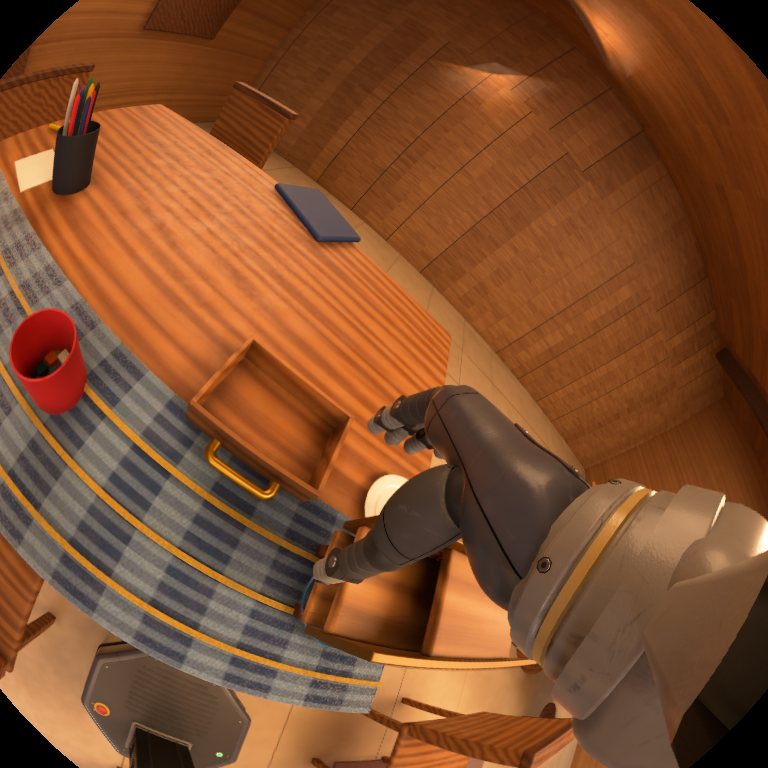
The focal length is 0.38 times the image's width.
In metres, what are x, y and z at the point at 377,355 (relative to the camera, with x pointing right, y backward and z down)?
(-0.016, -0.728, -0.070)

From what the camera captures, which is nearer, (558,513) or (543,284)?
(558,513)

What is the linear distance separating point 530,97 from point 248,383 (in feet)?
11.074

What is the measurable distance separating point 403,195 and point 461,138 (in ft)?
2.917

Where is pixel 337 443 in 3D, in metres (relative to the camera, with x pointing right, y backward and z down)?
(-0.073, -0.455, 0.094)

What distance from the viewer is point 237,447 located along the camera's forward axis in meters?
0.359

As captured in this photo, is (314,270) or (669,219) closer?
(314,270)

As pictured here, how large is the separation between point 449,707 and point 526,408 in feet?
11.192

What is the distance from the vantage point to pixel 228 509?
1.103 ft

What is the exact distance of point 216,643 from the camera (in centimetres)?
22.5

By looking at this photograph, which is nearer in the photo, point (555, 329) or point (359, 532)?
point (359, 532)

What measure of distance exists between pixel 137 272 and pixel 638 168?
3883mm

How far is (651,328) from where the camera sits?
2678 mm

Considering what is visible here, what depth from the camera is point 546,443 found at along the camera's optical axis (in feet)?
11.754

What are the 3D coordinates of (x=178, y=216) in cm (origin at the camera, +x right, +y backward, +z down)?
(-47.5, -48.9, -38.7)

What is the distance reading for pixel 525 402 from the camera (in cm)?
365.2

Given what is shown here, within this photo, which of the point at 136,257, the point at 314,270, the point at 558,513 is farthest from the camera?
the point at 314,270

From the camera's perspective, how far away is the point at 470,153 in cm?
220.6

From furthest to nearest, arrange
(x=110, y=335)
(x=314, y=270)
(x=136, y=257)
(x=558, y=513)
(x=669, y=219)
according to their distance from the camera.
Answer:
(x=669, y=219)
(x=314, y=270)
(x=136, y=257)
(x=110, y=335)
(x=558, y=513)

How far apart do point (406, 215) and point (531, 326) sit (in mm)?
1974

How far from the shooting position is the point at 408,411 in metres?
0.168

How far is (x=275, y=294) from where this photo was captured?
594mm

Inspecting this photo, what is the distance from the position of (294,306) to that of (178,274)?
0.264m
